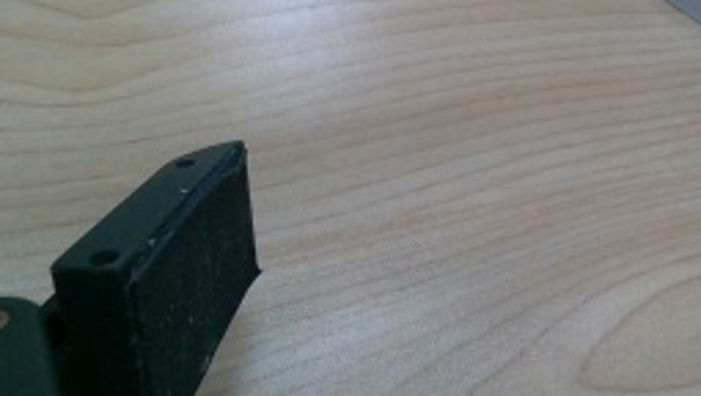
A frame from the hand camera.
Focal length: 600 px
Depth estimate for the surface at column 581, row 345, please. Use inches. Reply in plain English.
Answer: In this image, the depth of the surface at column 581, row 345 is roughly 4.8in.
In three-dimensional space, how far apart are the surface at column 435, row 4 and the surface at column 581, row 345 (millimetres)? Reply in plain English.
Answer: The 3D distance between the surface at column 435, row 4 and the surface at column 581, row 345 comes to 111mm.
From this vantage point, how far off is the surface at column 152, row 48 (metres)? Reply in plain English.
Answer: In this image, the depth of the surface at column 152, row 48 is roughly 0.151m.
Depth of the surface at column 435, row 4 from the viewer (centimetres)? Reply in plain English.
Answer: The distance between the lens and the surface at column 435, row 4 is 18.1cm.
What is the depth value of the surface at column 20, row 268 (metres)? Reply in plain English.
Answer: Looking through the camera, the surface at column 20, row 268 is about 0.115m away.
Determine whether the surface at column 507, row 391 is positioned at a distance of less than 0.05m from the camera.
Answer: No.
